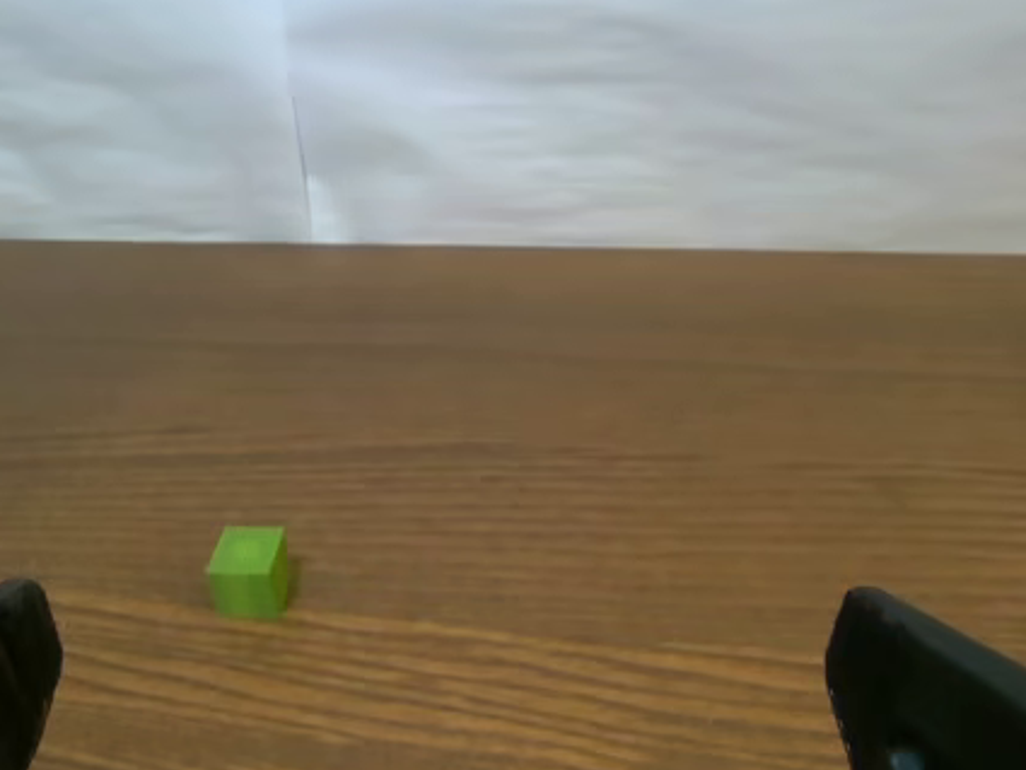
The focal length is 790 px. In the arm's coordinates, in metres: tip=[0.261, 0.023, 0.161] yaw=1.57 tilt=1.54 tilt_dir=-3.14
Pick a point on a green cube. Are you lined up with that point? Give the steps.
Green cube: pixel (252, 566)
Where the gripper would land if lowered straight down: below the image
Gap right in the image ≈ -0.088 m
Gap up in the image ≈ 0.169 m
Image right, in the arm's axes = (cos(yaw), sin(yaw)) = (cos(1.57), sin(1.57)) = (0.001, 1.000)
Image up, in the arm's axes = (-sin(yaw), cos(yaw)) = (-1.000, 0.001)
Move = gap right × image right + gap up × image up = -0.088 × (0.001, 1.000) + 0.169 × (-1.000, 0.001) = (-0.169, -0.088) m
New position = tip + move = (0.261, 0.023) + (-0.169, -0.088) = (0.092, -0.065) m
Length of the move = √((-0.169)² + (-0.088)²) = 0.191 m
Lined up (within 0.02 m)? 0.191 ≥ 0.02, so no
